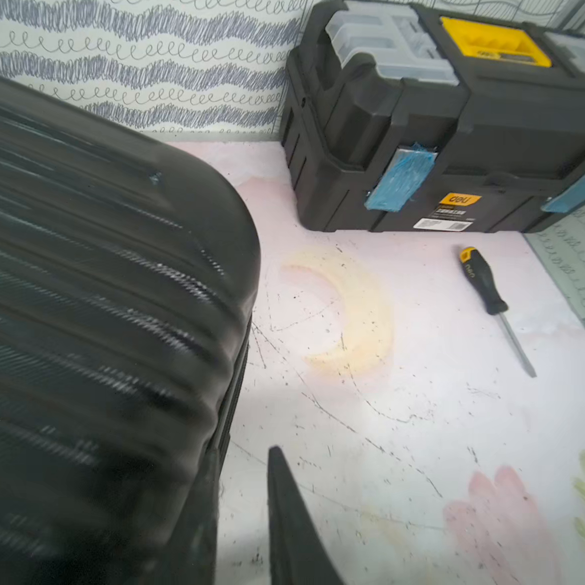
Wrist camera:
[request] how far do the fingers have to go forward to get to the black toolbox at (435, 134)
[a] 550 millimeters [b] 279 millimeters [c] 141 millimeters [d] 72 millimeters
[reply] [b] 279 millimeters
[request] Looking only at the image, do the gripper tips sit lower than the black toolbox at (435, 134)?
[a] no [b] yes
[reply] [b] yes
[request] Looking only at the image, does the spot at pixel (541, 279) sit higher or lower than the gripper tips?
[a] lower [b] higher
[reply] [b] higher
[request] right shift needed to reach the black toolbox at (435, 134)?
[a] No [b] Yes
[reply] [b] Yes
